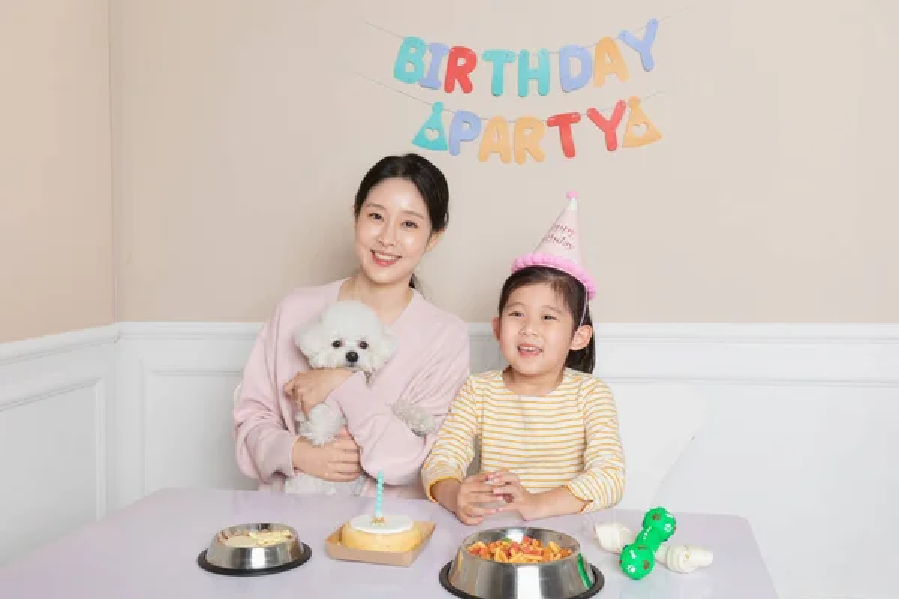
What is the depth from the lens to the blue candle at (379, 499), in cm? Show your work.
Edges: (379, 471), (378, 522)
Actual size across the view ~ 8.0 cm
Size in the image = sqrt((379 - 378)**2 + (522 - 471)**2) = 51 px
Focal length ~ 900 px
Distance = focal length * actual size / size in the image = 900 * 8.0 / 51 = 141.2 cm
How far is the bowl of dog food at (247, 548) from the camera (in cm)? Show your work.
Edges: (197, 557), (311, 551)
Actual size across the view ~ 16.3 cm
Size in the image = sqrt((311 - 197)**2 + (557 - 551)**2) = 114 px
Distance = focal length * actual size / size in the image = 900 * 16.3 / 114 = 128.7 cm
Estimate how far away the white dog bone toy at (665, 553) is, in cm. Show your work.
Edges: (593, 529), (710, 564)
Actual size across the view ~ 17.4 cm
Size in the image = sqrt((710 - 593)**2 + (564 - 529)**2) = 122 px
Distance = focal length * actual size / size in the image = 900 * 17.4 / 122 = 128.4 cm
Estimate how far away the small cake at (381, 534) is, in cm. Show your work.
Edges: (339, 533), (422, 534)
Actual size across the view ~ 12.2 cm
Size in the image = sqrt((422 - 339)**2 + (534 - 533)**2) = 83 px
Distance = focal length * actual size / size in the image = 900 * 12.2 / 83 = 132.3 cm
